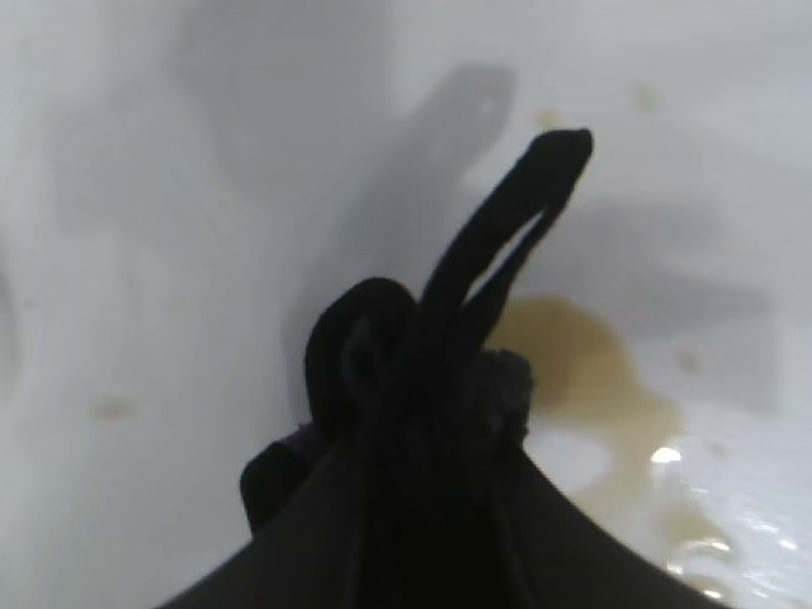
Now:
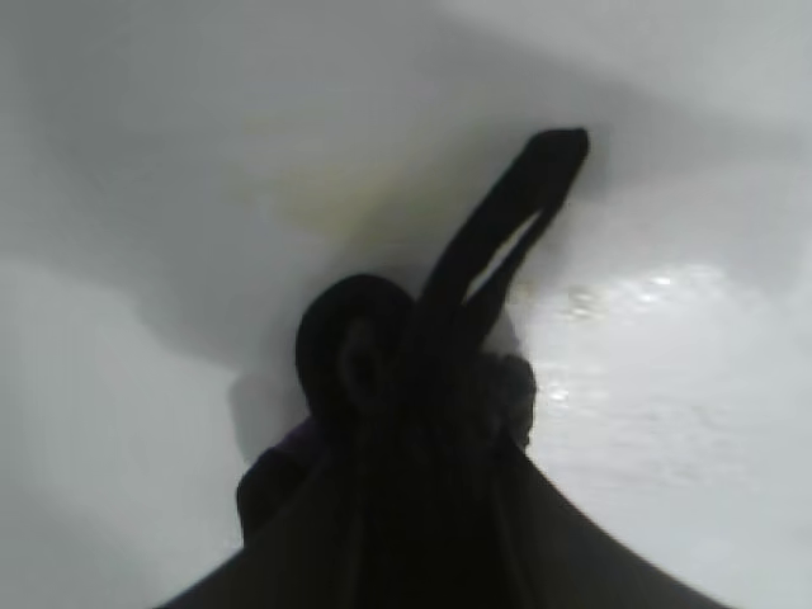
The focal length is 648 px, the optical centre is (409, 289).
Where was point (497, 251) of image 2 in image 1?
moved
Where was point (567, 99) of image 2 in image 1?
out of view
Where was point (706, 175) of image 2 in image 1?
out of view
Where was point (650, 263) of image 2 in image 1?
out of view
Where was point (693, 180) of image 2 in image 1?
out of view
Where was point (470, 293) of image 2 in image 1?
moved
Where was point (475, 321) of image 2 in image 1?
moved
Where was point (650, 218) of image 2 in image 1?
out of view
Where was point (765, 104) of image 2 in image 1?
out of view
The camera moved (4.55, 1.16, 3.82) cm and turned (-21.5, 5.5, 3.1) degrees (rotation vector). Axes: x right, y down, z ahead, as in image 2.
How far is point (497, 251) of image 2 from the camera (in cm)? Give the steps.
Match in image 1: it moved, so can't triangulate
Depth by eye ≈ 12.0 cm
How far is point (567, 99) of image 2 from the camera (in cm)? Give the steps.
Match in image 1: out of view, so can't triangulate
Depth by eye ≈ 10.5 cm
